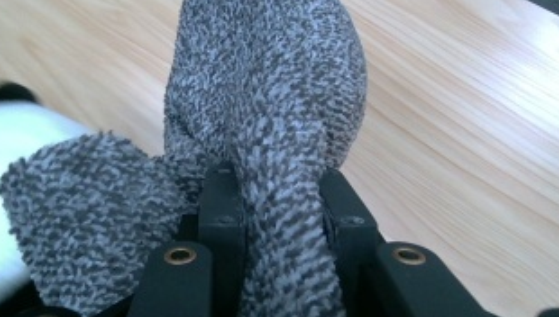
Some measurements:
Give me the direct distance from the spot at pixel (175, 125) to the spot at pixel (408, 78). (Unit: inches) 7.0 inches
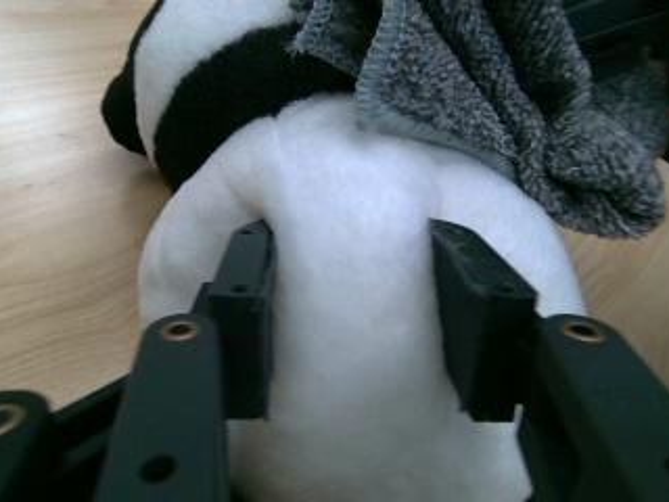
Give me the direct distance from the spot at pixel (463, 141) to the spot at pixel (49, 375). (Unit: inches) 6.3 inches
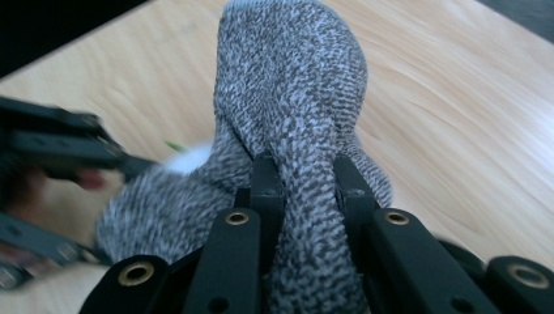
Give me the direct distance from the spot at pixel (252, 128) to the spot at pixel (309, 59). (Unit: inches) 1.4 inches
